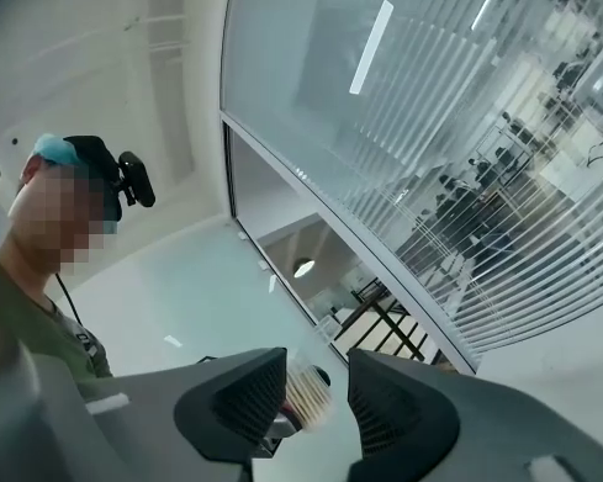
- Which is nearest the camera out of the surface at (382, 217) and the surface at (175, 279)?
- That would be the surface at (382, 217).
- Camera distance of the surface at (184, 333)? Measure in millimetres.
- Looks like 1044 millimeters.
- Say how far the surface at (270, 116) is from the surface at (175, 279). Measure in millimetres.
- Close to 1250 millimeters.
- Estimate the true distance between the surface at (184, 333) and the surface at (169, 296). Measure in millimetres.
- About 294 millimeters.
- Compare the depth of the surface at (169, 296) and the surface at (270, 116); which is closer to the camera?
- It looks like the surface at (270, 116) is nearer.
- the depth at the surface at (178, 289)? Measure in millimetres.
- I'd estimate 1207 millimeters.
